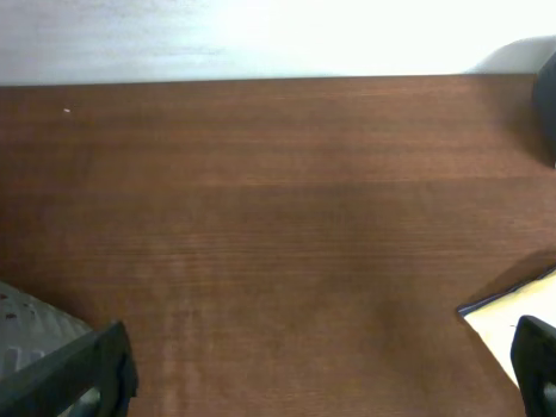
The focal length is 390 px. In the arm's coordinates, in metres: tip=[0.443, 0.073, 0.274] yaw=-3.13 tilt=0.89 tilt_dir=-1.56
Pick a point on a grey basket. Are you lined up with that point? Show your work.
Grey basket: at (4, 328)
Going straight down, the gripper lands at: (319, 371)
Offset right in the picture: about -0.180 m
Offset up in the picture: about 0.016 m
Picture right, in the arm's axes = (cos(yaw), sin(yaw)) = (cos(-3.13), sin(-3.13)) = (-1.000, -0.012)
Picture up, in the arm's axes = (-sin(yaw), cos(yaw)) = (0.012, -1.000)
Move = offset right * picture right + offset up * picture up = -0.180 * (-1.000, -0.012) + 0.016 * (0.012, -1.000) = (0.180, -0.014) m
Target = tip + move = (0.443, 0.073) + (0.180, -0.014) = (0.623, 0.059) m
Distance to move = sqrt(0.180^2 + (-0.014)^2) = 0.181 m
Lined up (within 0.02 m)? 0.181 >= 0.02, so no
